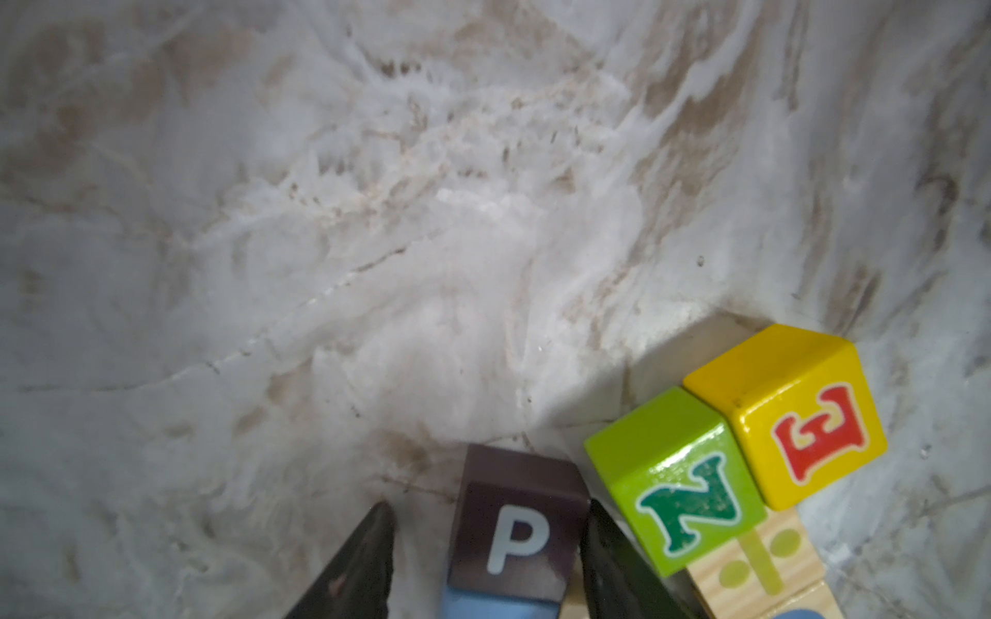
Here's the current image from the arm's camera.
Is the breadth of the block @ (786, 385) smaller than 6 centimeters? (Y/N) Y
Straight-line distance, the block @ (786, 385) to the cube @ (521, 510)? about 6.4 centimeters
